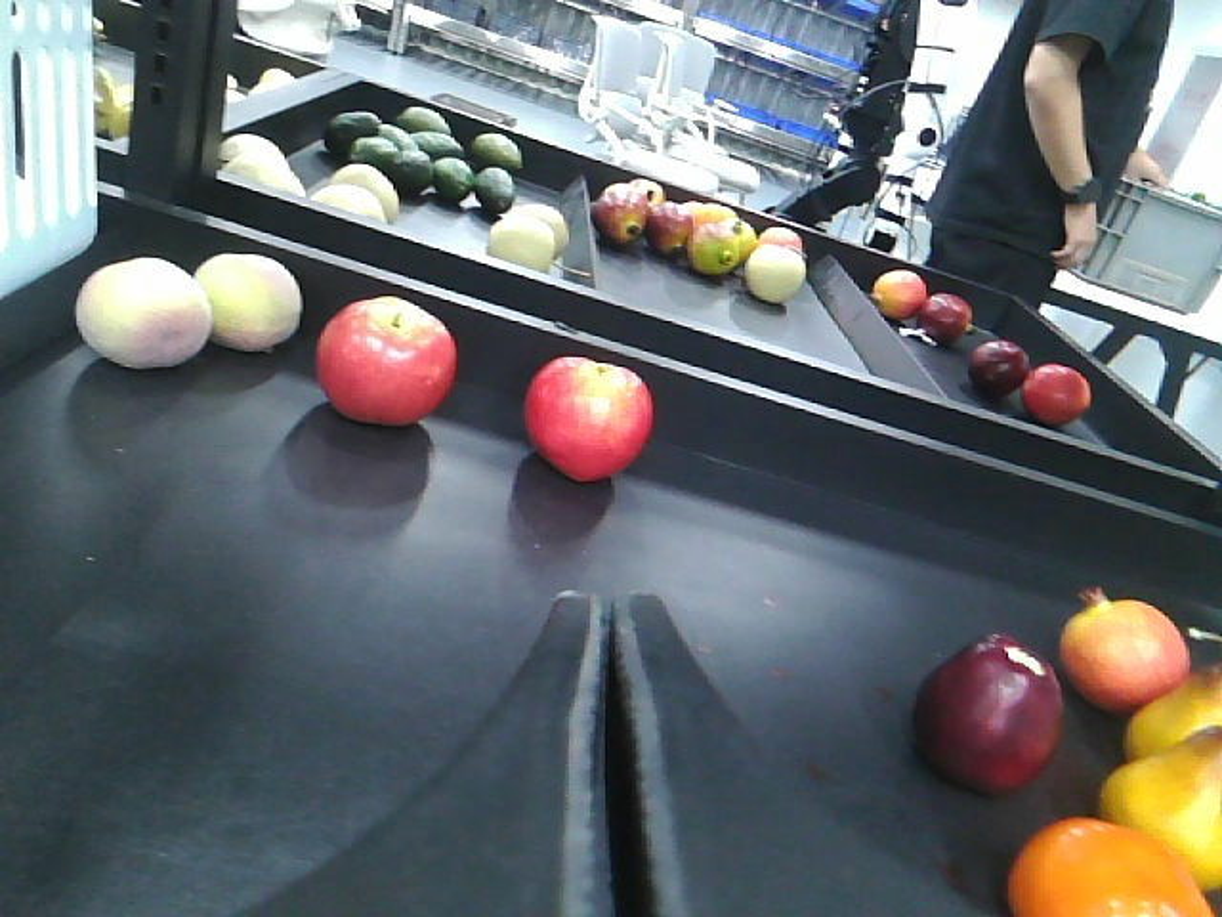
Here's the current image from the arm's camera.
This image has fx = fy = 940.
Q1. How wide is the red apple seen at (388, 354), so I know how far to open the claw? I need it in cm.
A1. About 9.7 cm

